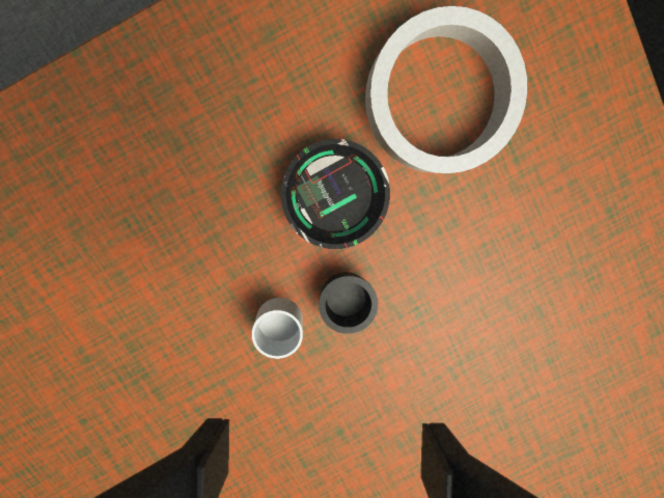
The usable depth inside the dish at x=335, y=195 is 0.013 m.
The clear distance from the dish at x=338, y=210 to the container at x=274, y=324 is 0.045 m.
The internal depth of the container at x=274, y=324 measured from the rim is 0.025 m.
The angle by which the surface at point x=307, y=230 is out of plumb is 28°.
